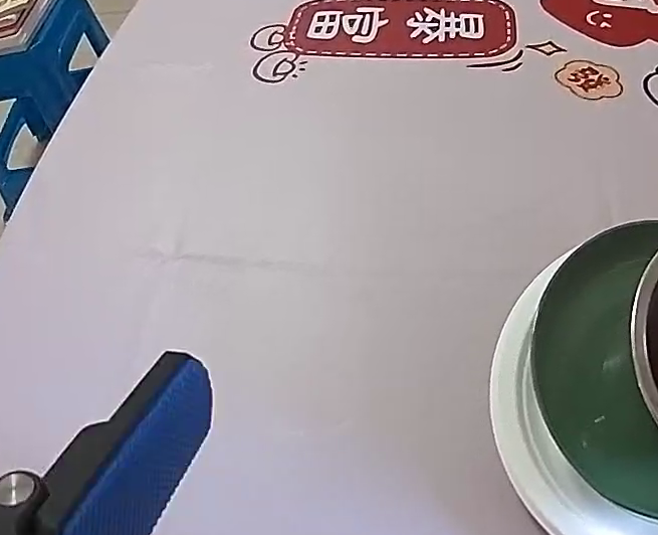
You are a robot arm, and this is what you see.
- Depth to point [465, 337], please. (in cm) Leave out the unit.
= 36.4
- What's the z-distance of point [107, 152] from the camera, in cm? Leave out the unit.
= 49.4
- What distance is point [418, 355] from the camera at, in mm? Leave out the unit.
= 362
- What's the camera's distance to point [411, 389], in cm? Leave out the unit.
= 35.2
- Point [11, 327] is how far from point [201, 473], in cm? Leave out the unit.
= 18.8
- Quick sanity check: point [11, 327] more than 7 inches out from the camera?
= yes
